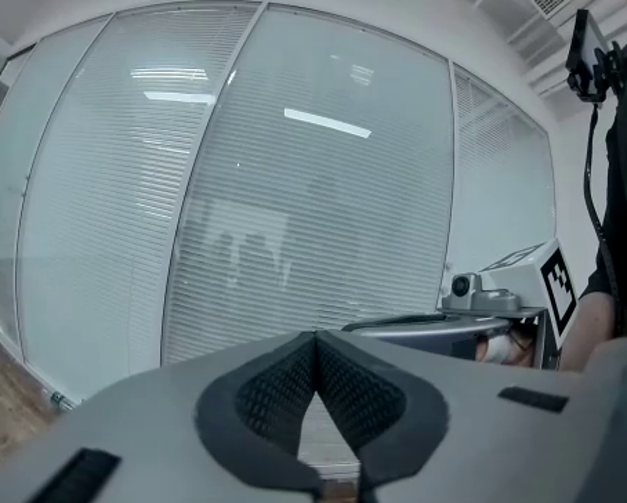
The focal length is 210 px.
**Find which of the surface at <468, 67> and the surface at <173, 178> lies farther from the camera. Reply in plain English.**
The surface at <468, 67> is further away.

**In this picture, how far from the camera is the surface at <159, 230>? Reply in plain English.**
It's roughly 69.8 centimetres from the lens.

**What is the distance between the camera and the surface at <329, 260>? Reply in plain English.**
Approximately 80.5 centimetres.

**Does the surface at <236, 209> lie beyond 30 centimetres of the camera? Write 1 for yes and 0 for no.**
1

**checking depth order, the surface at <431, 214> or the surface at <160, 312> nearer the camera? Reply in plain English.**
The surface at <160, 312> is closer to the camera.

